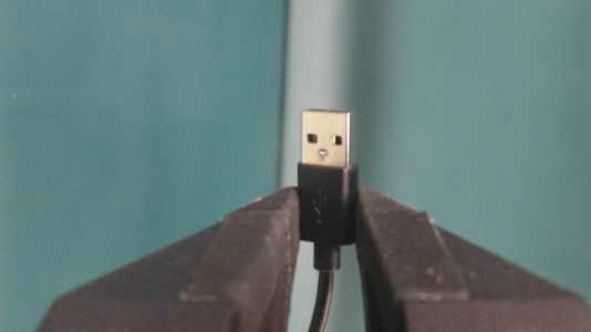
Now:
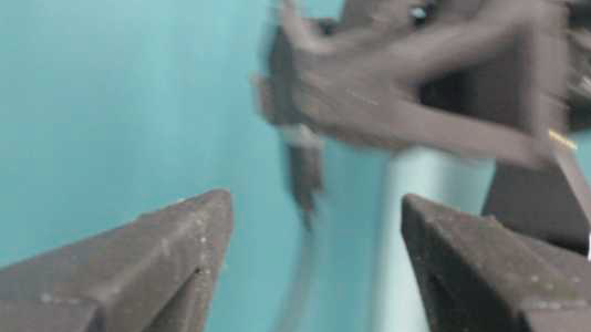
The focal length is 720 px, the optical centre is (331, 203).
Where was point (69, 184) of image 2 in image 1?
out of view
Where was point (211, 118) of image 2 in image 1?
out of view
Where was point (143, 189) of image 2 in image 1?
out of view
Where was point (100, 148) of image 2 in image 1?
out of view
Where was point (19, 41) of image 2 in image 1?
out of view
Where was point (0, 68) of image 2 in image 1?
out of view
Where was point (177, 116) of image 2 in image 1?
out of view
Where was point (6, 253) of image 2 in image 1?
out of view
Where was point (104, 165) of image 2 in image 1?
out of view
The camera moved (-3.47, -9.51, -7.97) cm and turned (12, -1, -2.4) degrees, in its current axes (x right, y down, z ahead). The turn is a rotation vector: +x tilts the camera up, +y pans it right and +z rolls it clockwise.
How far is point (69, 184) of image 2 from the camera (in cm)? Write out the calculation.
In image 1: out of view, so can't triangulate
Depth by eye: about 33.0 cm
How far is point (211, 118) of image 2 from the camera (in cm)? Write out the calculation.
In image 1: out of view, so can't triangulate
Depth by eye: about 42.0 cm
